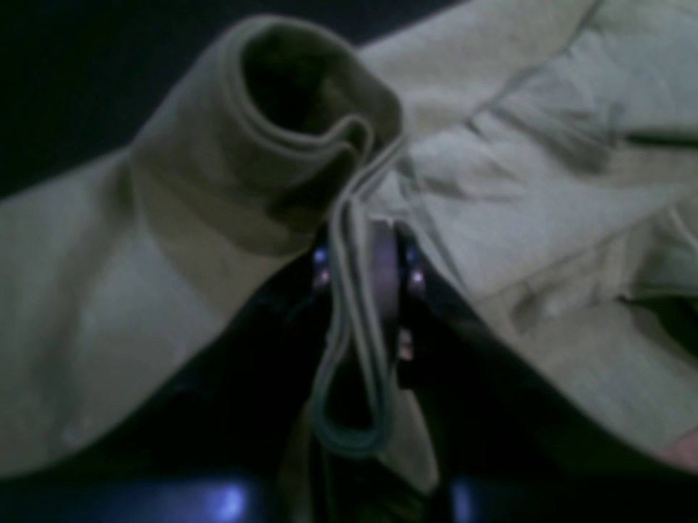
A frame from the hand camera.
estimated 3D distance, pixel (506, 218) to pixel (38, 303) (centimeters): 16
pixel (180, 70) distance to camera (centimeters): 14
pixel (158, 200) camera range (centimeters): 13
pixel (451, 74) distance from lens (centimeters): 15
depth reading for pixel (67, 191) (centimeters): 14
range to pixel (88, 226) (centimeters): 13
